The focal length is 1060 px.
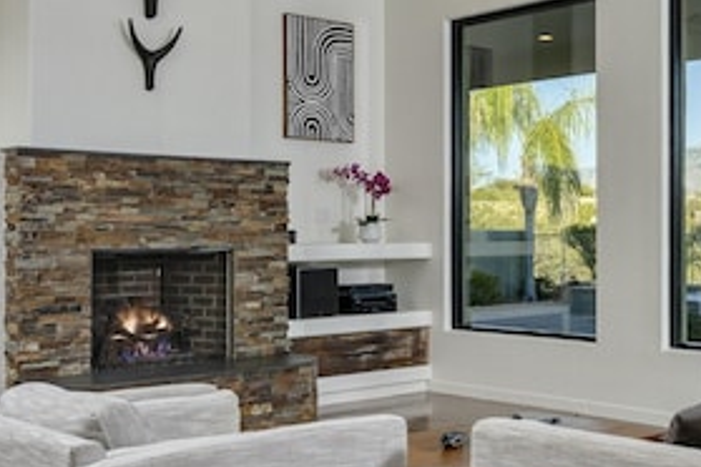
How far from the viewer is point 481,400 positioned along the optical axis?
7.26 metres

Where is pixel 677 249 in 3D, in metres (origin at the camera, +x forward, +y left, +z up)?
(6.16, -1.95, -0.10)

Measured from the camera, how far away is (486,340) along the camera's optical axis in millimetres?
7335

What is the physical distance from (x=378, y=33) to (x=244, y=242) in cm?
229

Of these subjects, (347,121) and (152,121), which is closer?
(152,121)

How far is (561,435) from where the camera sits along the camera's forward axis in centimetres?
258

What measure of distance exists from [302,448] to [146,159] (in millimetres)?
3884

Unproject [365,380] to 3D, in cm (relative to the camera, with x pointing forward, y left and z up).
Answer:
(742, -11, -101)

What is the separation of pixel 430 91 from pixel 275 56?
3.71 feet

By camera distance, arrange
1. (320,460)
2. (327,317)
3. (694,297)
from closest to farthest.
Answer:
(320,460) < (694,297) < (327,317)

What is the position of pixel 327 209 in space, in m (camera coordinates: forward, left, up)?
(7.85, 0.15, 0.17)

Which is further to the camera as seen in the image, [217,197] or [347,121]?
[347,121]

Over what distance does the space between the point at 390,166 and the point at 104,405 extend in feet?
17.8

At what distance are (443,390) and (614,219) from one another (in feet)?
6.45

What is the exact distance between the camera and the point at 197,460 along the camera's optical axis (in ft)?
8.28

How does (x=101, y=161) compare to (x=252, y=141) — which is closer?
(x=101, y=161)

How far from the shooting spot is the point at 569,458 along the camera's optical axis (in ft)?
8.41

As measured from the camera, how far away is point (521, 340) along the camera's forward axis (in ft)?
23.2

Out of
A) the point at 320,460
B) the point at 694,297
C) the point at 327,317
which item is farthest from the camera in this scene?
the point at 327,317

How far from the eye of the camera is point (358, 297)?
749 centimetres

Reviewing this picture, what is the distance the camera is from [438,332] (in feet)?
25.2

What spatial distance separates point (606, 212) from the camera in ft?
21.3

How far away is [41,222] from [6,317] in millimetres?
532
